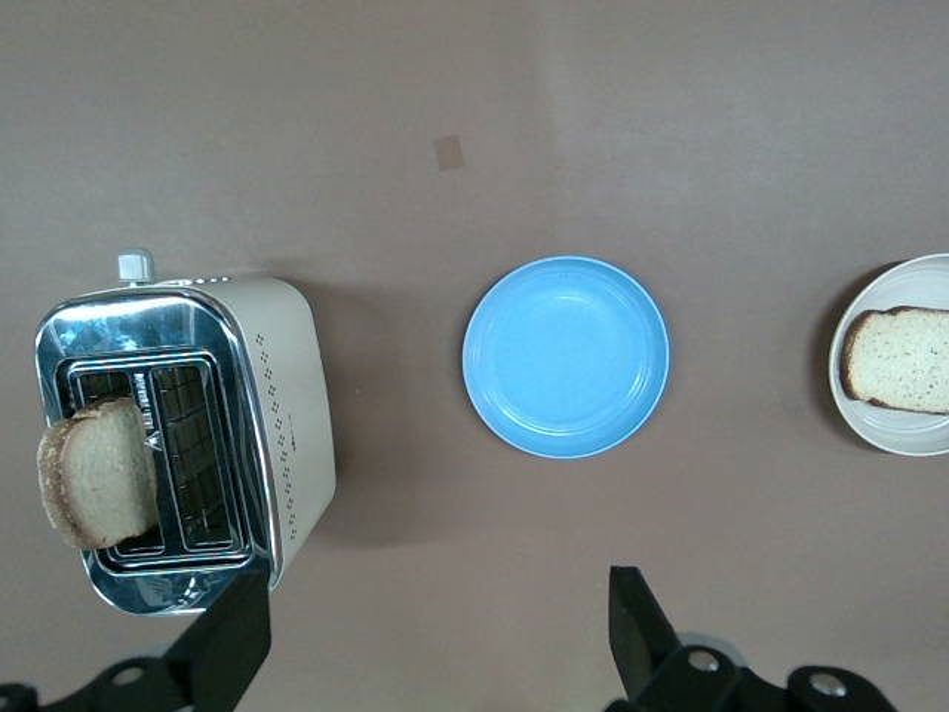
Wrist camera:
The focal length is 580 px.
(1) Sweeping sideways from the photo's centre, which direction gets you to the edge without ever passing the toaster, left or right?
Solution: right
(2) Imagine wiping the image blank with a sideways stroke beginning at the left border. Does the toaster vanish ahead of the centre point?
Solution: yes
